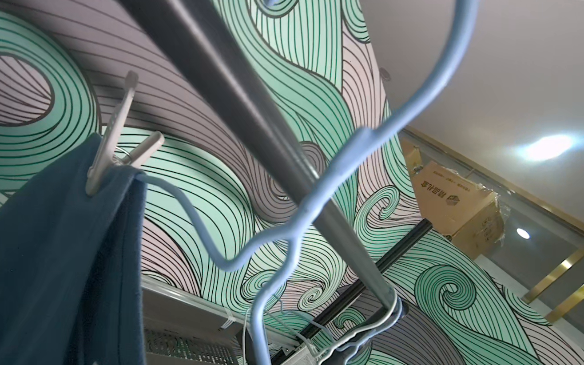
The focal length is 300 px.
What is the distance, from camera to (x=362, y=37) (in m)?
0.519

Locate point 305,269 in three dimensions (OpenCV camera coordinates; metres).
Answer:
(0.034, 0.218, 0.777)

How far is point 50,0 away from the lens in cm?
29.8

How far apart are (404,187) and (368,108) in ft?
0.975

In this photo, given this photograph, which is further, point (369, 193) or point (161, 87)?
point (369, 193)

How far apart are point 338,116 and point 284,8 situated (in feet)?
0.668

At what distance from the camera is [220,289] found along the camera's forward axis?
0.643m

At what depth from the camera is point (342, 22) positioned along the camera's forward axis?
0.485 meters

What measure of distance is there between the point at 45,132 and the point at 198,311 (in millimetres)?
406

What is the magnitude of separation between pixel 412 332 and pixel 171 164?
77.8cm

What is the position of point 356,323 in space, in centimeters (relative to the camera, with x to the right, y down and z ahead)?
(20.0, 41.4, 91.3)

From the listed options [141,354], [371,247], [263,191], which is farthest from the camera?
[371,247]

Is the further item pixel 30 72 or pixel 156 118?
pixel 156 118

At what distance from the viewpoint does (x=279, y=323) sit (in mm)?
860

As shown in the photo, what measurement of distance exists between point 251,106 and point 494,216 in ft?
7.730

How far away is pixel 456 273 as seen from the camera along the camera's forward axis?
0.865m

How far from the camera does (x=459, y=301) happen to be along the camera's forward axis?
0.826 metres

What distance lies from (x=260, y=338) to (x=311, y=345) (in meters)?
0.907

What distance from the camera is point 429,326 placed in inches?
32.50

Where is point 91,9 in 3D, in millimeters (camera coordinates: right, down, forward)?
(-211, -169, 318)

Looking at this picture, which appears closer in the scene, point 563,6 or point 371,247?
point 371,247

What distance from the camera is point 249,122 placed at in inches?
4.21

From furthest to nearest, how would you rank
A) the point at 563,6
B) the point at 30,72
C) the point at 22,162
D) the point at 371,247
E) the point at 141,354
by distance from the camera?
1. the point at 563,6
2. the point at 371,247
3. the point at 22,162
4. the point at 30,72
5. the point at 141,354
